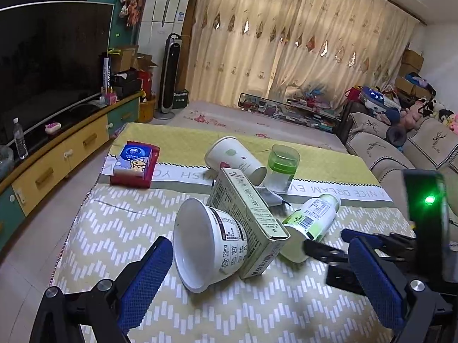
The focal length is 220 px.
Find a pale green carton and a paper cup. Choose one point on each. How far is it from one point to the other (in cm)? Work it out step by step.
Pale green carton: pixel (249, 223), depth: about 22.1 cm
Paper cup: pixel (233, 158), depth: about 34.4 cm
Difference across the image: about 8.5 cm
Depth difference = 34.4 - 22.1 = 12.3 cm
Total distance = sqrt(difference across the image^2 + depth difference^2) = sqrt(8.5^2 + 12.3^2) = 15.0 cm
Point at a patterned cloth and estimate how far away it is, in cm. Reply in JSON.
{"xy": [225, 329], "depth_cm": 17.8}
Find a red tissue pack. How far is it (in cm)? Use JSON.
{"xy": [135, 163], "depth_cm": 30.6}
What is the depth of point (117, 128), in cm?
157.1
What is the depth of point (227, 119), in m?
2.115
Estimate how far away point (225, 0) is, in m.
1.992
